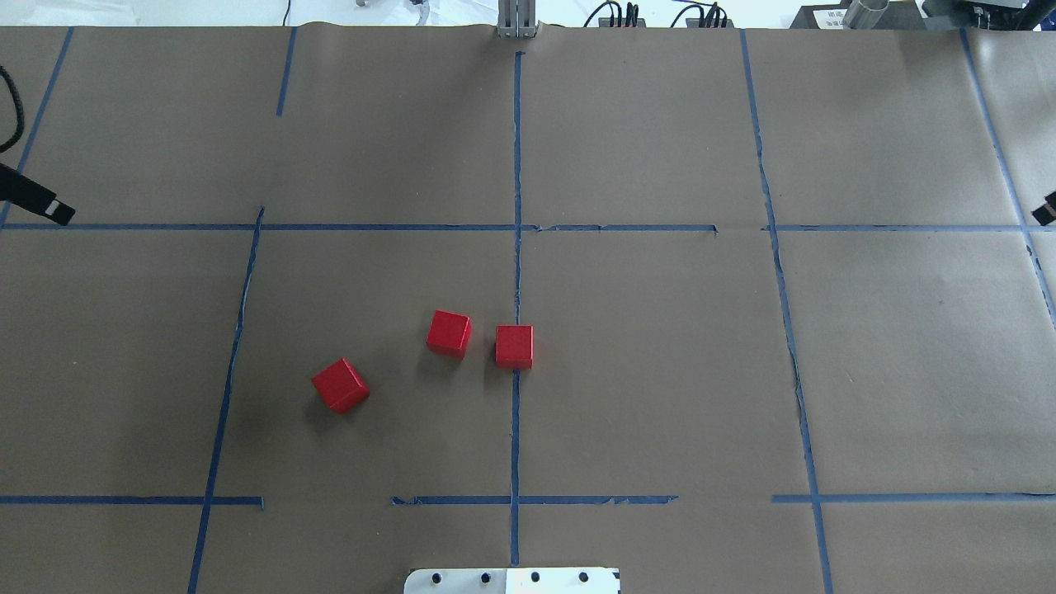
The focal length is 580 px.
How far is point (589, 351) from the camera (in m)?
0.83
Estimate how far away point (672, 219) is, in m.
0.90
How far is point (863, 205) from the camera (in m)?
0.92
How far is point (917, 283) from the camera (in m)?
0.87
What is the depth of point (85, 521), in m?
0.74
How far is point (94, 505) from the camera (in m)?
0.75
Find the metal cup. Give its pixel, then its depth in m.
(861, 14), 1.071 m
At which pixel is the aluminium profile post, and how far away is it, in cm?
(516, 19), 99.2 cm
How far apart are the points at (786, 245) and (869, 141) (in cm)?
25.8
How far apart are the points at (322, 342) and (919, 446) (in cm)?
84.2
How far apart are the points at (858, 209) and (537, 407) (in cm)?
59.3
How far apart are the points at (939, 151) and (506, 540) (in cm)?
92.0
